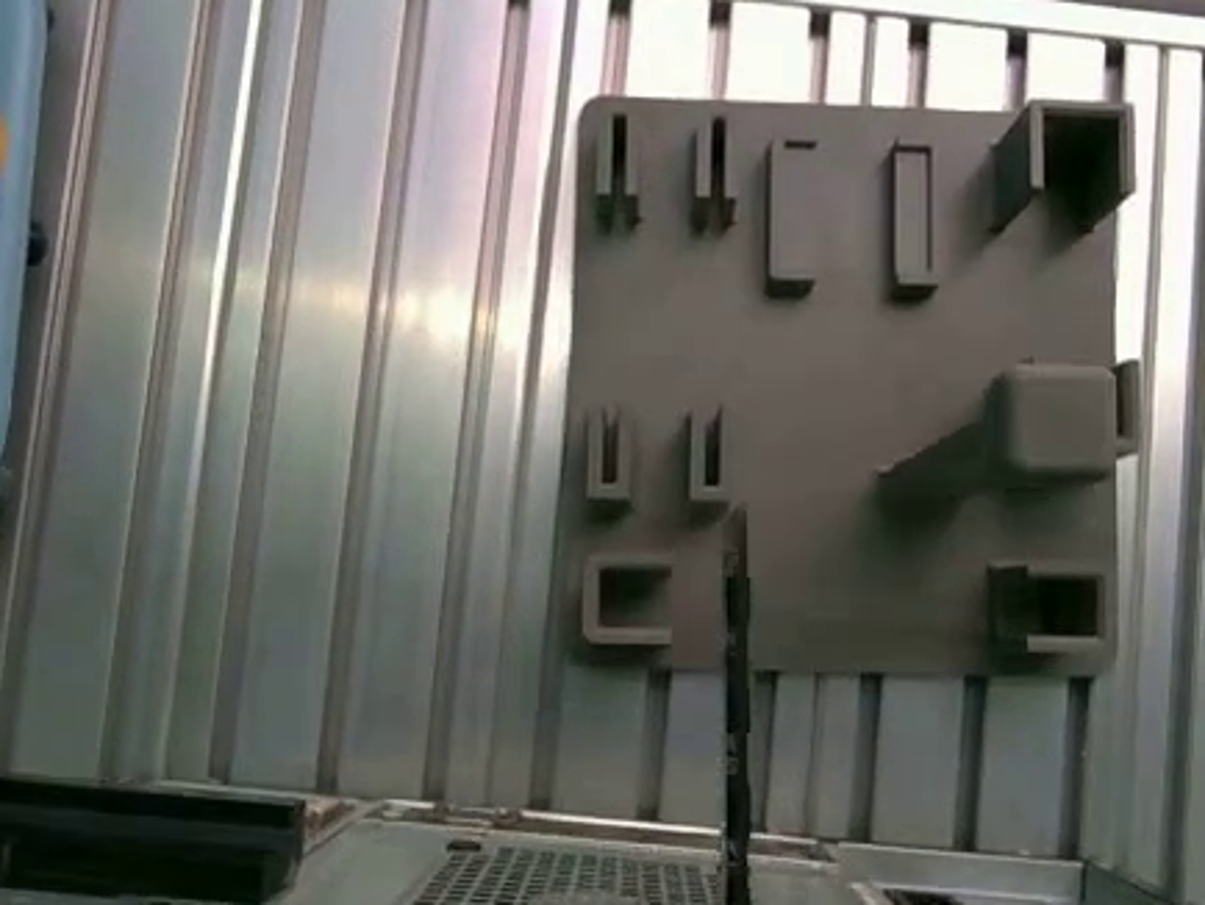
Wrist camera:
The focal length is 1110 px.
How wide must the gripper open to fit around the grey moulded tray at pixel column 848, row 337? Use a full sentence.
To fit around the grey moulded tray at pixel column 848, row 337, the fingers should spread 20.0 cm.

